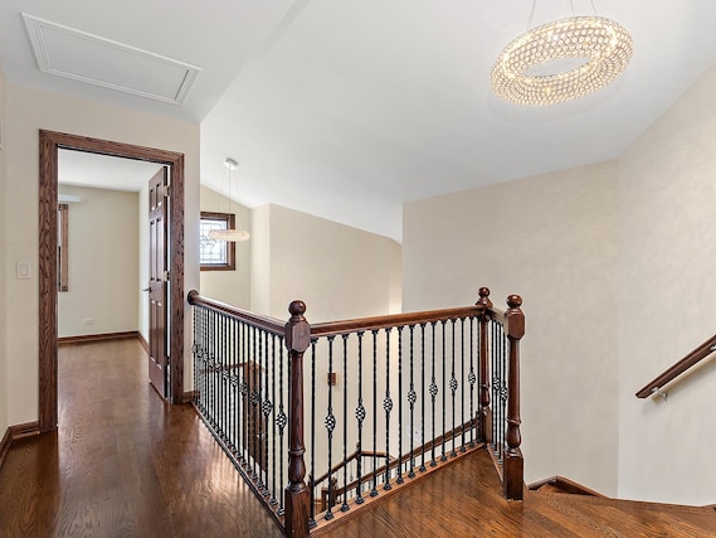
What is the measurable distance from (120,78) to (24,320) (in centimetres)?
168

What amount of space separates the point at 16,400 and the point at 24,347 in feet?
1.10

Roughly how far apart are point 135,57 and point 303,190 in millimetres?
3430

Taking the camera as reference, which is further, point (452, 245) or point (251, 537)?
point (452, 245)

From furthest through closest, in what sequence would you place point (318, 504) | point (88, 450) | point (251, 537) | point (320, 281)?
point (320, 281) > point (318, 504) > point (88, 450) > point (251, 537)

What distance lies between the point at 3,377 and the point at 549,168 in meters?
4.28

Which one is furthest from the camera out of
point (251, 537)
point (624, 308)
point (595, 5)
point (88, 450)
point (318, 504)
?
point (318, 504)

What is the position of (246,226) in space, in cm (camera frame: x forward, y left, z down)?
(746, 217, -83)

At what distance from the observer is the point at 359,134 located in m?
3.59

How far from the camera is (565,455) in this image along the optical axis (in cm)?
331

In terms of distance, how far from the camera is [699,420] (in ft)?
7.47

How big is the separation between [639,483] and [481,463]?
5.01 feet

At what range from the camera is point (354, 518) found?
5.76 feet

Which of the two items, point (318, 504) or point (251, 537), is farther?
point (318, 504)

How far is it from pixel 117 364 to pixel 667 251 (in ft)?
17.4

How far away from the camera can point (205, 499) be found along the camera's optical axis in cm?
187

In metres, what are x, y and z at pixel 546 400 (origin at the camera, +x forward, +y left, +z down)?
(3.46, -1.73, 1.20)

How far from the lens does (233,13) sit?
187 cm

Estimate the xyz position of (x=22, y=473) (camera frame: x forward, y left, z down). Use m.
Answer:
(2.10, 1.81, 1.10)

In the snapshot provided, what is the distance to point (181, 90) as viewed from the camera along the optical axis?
2631mm

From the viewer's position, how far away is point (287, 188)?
5735mm

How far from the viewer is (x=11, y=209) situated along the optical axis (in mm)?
2489

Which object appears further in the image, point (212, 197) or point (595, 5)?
point (212, 197)
